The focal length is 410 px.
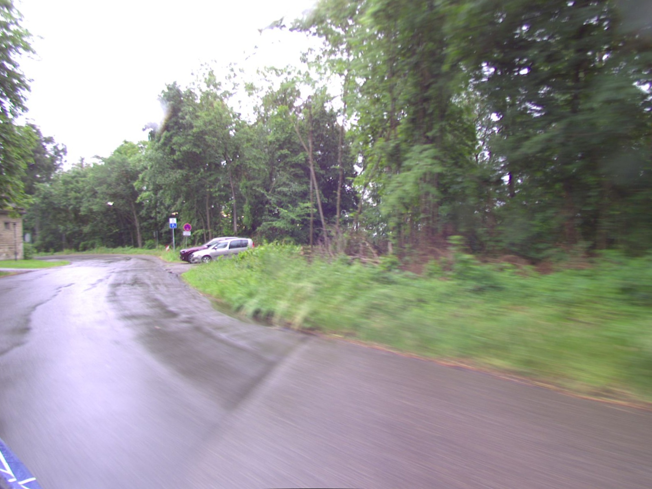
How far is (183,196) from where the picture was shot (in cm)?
4391

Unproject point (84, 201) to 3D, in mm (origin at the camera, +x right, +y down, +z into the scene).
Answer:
(-34494, -5956, 57278)

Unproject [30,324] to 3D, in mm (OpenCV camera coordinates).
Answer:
(-6181, 1628, 8368)

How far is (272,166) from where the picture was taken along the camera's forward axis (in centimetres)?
4646

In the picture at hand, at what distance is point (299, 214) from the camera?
118 ft

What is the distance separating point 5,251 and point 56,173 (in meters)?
39.8

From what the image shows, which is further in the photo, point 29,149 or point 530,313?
point 29,149

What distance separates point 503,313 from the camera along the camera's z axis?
21.4ft

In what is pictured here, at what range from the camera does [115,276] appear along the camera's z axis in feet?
68.2

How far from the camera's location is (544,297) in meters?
6.82

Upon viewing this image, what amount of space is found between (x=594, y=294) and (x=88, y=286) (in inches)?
668

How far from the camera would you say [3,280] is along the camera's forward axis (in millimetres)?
20195

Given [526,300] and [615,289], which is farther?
[526,300]

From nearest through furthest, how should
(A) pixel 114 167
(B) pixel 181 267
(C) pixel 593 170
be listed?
(C) pixel 593 170
(B) pixel 181 267
(A) pixel 114 167

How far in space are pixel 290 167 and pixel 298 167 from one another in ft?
3.11

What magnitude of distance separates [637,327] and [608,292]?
1244 millimetres

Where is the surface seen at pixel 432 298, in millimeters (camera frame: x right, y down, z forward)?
(2032, 1003, 7846)

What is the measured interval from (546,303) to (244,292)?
23.6 feet

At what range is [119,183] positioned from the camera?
209 ft

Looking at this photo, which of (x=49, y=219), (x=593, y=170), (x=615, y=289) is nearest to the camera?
(x=615, y=289)

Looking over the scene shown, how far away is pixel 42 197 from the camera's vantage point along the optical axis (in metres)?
59.5

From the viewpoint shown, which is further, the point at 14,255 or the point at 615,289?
the point at 14,255

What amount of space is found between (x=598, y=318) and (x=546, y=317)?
27.4 inches
